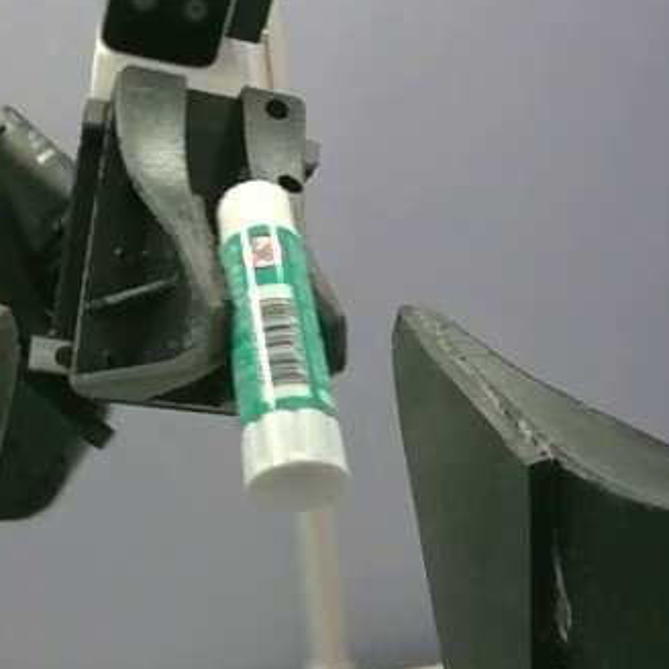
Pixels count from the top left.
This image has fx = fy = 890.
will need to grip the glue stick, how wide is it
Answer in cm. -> 1.8
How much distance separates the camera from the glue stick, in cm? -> 16.9
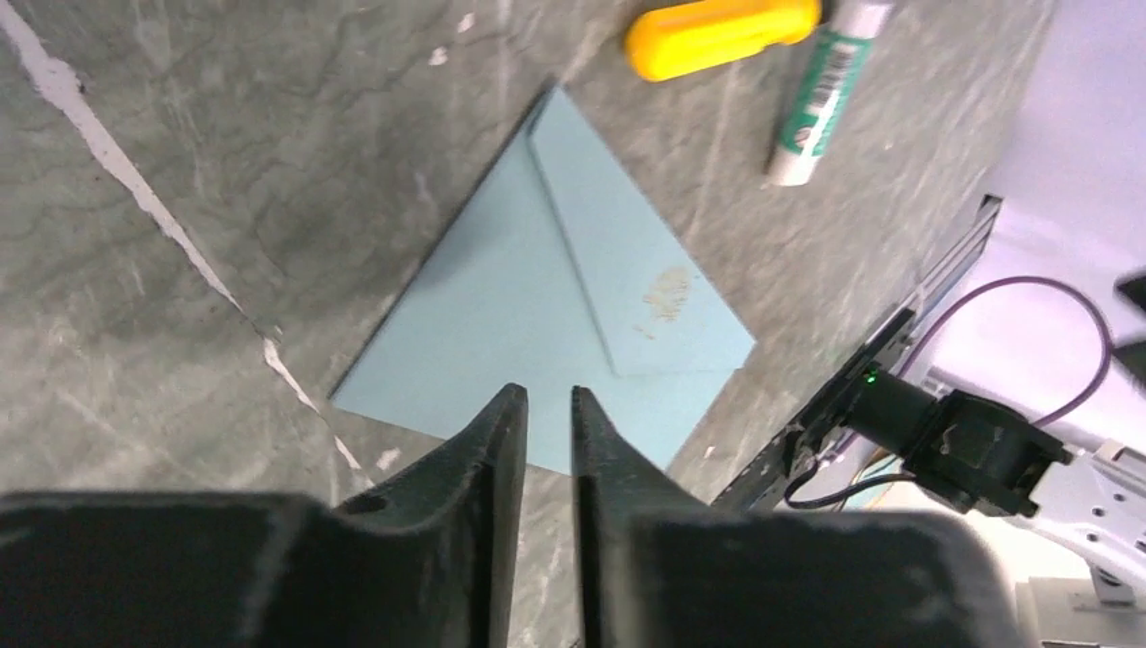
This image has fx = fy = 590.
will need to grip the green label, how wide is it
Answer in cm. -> 1.9
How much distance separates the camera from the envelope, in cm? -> 20.7
